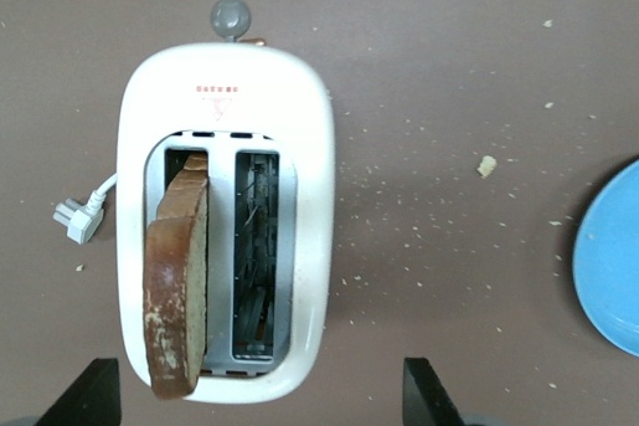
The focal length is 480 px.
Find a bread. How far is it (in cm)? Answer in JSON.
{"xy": [174, 262], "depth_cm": 21.3}
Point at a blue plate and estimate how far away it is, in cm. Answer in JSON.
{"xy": [629, 256], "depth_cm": 43.2}
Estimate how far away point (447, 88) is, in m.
0.421
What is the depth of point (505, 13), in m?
0.409
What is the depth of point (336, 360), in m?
0.463
